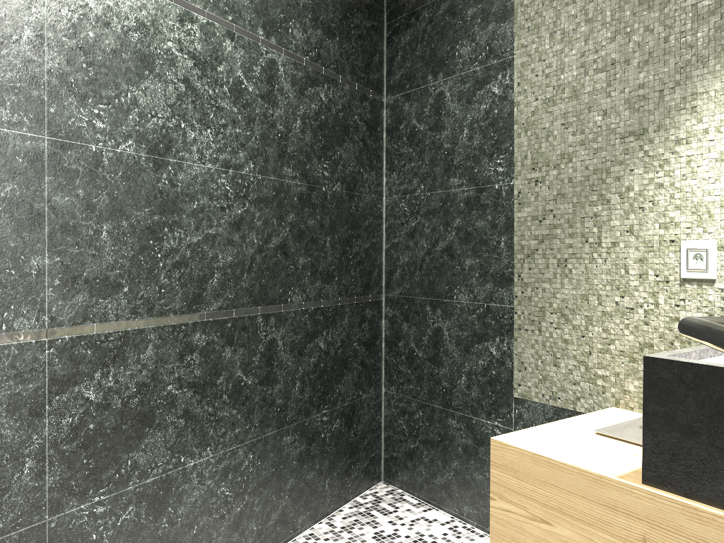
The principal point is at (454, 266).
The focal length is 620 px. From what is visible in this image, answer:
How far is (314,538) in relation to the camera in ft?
9.28

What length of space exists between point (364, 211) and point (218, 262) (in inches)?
43.0

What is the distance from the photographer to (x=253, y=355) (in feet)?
8.39

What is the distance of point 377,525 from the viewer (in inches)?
117

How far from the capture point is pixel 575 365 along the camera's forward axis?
8.16 ft

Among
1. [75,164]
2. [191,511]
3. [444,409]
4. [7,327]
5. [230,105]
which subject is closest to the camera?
[7,327]

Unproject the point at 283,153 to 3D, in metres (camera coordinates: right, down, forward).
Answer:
(-0.75, -0.50, 2.72)

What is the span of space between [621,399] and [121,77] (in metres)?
2.05

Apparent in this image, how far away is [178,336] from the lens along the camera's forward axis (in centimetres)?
220

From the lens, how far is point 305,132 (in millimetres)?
2855

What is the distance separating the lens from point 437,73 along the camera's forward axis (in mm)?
3158

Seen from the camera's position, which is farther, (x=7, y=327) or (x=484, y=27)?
(x=484, y=27)

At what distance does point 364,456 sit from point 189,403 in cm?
133

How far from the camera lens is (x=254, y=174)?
255 centimetres

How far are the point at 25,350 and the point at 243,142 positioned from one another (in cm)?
112

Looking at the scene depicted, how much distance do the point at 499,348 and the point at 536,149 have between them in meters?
0.91

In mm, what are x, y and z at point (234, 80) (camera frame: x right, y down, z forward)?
(-868, -736, 2436)

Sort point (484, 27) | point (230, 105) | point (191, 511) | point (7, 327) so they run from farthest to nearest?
point (484, 27)
point (230, 105)
point (191, 511)
point (7, 327)

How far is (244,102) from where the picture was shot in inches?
98.0

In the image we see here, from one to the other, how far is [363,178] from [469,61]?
2.76 feet

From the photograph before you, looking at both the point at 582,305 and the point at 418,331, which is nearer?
the point at 582,305

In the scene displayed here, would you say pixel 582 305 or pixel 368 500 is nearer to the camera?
pixel 582 305

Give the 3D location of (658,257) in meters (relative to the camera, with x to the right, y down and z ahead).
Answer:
(0.72, -0.04, 2.20)
